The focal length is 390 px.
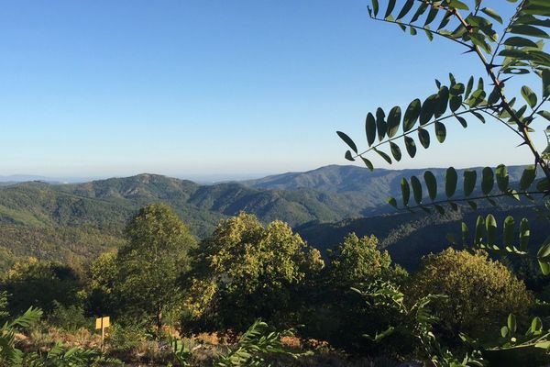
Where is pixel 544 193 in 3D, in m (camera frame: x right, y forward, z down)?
(0.91, 1.31, 0.03)

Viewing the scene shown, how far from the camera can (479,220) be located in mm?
1531

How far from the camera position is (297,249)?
66.4 ft

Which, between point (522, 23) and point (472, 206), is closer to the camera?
point (522, 23)

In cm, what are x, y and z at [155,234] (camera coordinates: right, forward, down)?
(-799, 2594, 340)

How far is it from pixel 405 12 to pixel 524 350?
144 centimetres

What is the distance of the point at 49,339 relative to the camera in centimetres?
1476

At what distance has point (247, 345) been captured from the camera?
5.59ft

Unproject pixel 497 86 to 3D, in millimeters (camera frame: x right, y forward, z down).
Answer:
(770, 1345, -335)

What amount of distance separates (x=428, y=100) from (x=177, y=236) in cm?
2637

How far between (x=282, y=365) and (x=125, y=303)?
20.0 metres

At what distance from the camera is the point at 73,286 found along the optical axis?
132ft

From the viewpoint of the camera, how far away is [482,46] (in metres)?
1.30

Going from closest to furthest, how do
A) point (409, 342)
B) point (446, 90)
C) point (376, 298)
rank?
1. point (446, 90)
2. point (376, 298)
3. point (409, 342)

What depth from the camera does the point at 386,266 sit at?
19438 millimetres

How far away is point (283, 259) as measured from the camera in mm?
18438

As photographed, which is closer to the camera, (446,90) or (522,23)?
(522,23)

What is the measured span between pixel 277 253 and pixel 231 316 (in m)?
3.75

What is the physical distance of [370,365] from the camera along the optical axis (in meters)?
11.9

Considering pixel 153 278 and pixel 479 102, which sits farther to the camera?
pixel 153 278

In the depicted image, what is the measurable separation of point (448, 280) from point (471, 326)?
79.4 inches

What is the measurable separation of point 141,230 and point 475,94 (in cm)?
2629

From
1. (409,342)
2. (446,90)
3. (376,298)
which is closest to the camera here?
(446,90)
